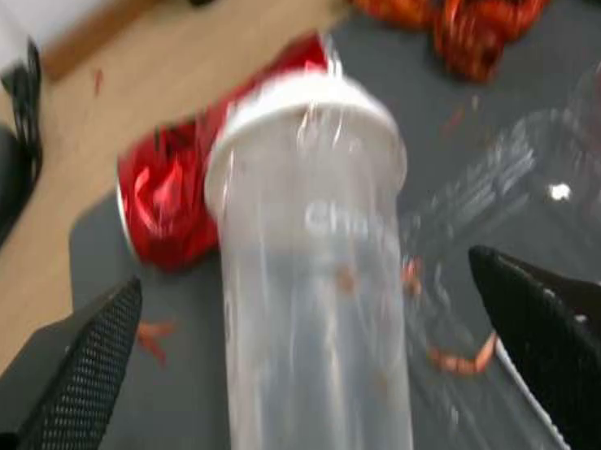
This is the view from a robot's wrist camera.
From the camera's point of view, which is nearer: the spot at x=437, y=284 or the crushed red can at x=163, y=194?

spot at x=437, y=284

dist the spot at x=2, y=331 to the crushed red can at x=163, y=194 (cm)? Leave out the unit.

16.4

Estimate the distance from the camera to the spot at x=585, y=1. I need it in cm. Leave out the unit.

25.0

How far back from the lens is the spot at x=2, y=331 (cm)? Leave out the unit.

27.1

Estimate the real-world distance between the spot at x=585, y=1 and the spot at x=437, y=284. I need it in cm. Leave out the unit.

17.1

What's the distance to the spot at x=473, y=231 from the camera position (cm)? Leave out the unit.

19.5

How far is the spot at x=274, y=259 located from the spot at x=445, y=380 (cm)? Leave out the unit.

8.9

